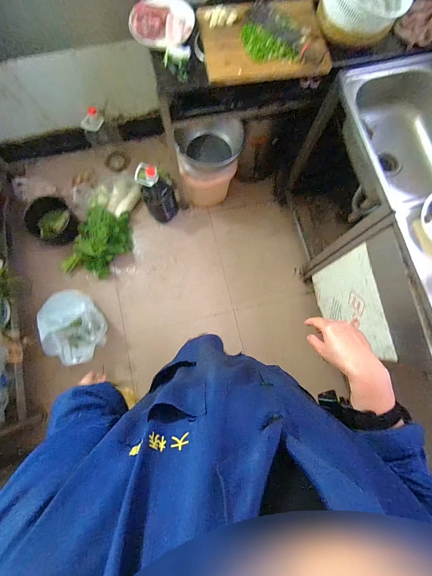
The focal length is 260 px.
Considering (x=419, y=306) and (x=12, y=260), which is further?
(x=12, y=260)

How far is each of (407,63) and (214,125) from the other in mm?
729

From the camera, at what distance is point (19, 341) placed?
1.262m

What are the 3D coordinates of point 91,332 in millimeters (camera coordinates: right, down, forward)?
(-596, 216, 1244)

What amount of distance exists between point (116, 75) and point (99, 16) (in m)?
0.237

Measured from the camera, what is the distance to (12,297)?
4.235 ft

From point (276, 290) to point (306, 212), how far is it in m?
0.480

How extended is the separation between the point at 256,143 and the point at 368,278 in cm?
84.8

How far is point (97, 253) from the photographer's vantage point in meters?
1.444

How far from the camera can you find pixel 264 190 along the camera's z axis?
1.480m

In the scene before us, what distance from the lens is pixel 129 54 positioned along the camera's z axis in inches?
55.17

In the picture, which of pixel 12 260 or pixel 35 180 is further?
pixel 35 180

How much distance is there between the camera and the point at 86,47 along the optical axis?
1.341m

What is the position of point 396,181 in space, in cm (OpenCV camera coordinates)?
(71.0, -41.7, 101.9)

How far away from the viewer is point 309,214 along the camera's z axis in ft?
4.887

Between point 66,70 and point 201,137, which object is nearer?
point 201,137

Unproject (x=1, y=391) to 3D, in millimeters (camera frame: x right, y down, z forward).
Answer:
(-923, 446, 1116)

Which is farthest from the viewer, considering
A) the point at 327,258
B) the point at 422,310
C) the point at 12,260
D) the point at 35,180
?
the point at 35,180

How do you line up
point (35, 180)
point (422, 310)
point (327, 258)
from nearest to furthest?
point (422, 310) → point (327, 258) → point (35, 180)

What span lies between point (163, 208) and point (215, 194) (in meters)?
0.312

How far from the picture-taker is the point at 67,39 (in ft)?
4.226

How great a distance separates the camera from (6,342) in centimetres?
119.5

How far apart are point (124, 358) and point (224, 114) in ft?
4.270
